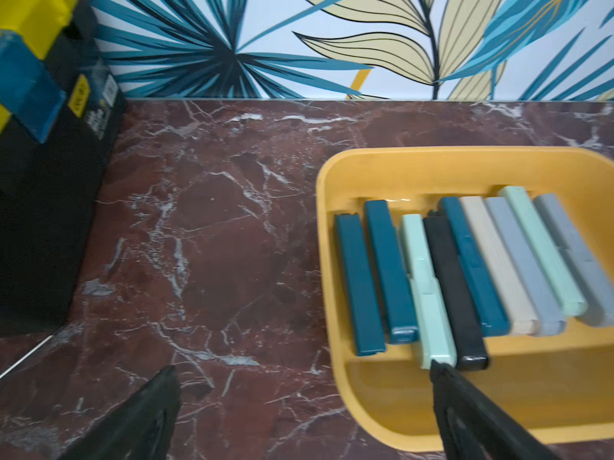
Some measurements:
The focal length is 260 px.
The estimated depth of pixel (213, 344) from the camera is 25.1 cm.
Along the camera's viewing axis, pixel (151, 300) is 26.8 cm out.
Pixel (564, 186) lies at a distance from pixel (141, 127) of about 58.6 cm.
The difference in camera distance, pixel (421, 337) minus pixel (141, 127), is -14.4 cm.
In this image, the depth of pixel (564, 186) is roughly 33.2 cm.
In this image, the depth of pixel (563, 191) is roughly 33.7 cm.
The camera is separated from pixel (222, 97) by 44.6 cm.
